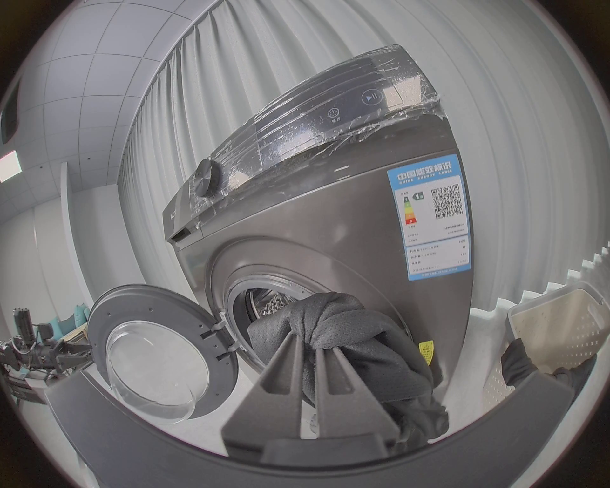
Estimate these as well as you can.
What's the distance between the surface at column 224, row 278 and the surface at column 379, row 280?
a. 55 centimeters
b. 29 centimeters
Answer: b
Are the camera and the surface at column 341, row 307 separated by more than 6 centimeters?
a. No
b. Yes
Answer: b
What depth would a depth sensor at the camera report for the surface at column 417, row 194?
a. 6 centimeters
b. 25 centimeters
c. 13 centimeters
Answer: c
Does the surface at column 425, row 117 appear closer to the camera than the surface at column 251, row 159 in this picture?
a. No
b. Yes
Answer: b
